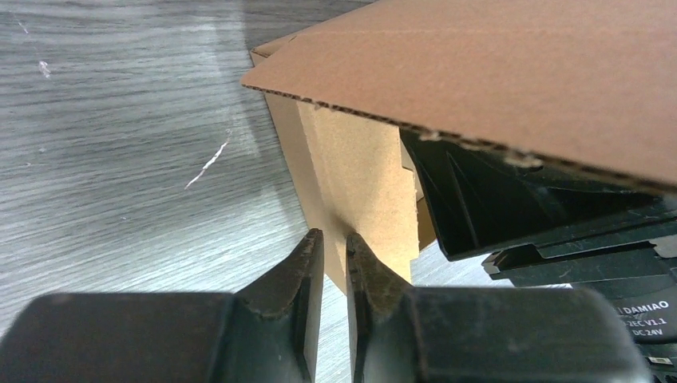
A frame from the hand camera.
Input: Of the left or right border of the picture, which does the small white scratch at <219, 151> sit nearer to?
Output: Left
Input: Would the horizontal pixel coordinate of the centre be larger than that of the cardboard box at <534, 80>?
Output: No
